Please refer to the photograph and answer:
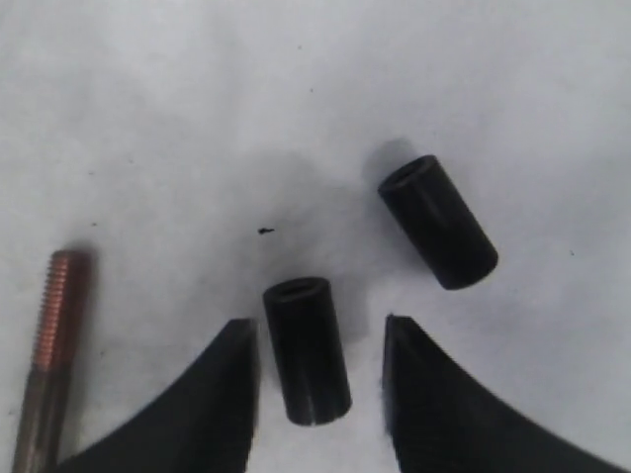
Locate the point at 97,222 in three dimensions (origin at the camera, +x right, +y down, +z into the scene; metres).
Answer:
(-0.057, -0.004, 0.128)

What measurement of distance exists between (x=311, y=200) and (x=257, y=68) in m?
0.039

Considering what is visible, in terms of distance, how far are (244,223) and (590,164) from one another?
0.376 ft

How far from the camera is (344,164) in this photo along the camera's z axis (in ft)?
0.465

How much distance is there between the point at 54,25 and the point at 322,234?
0.088 metres

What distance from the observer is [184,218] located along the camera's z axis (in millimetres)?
133

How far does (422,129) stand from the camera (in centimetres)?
14.6

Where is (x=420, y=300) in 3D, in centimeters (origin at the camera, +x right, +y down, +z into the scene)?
(3.3, 2.0, 15.3)

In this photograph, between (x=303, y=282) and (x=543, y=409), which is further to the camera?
(x=543, y=409)

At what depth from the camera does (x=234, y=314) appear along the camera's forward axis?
5.51 inches

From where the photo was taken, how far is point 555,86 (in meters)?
0.154

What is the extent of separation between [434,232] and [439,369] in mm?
47

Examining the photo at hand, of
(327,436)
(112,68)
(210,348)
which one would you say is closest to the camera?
(210,348)

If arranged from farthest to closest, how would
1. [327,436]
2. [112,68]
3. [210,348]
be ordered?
[327,436] → [112,68] → [210,348]

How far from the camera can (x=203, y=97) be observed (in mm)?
131

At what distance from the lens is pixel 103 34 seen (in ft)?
0.405

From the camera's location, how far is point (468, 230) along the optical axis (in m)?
0.129

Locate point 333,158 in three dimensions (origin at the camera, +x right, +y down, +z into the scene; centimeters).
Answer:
(0.5, -2.3, 14.1)

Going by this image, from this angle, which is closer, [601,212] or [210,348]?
[210,348]

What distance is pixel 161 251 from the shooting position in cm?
13.3

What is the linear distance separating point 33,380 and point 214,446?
0.073 metres

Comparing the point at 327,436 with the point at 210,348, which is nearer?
the point at 210,348

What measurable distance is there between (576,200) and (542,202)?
0.013m
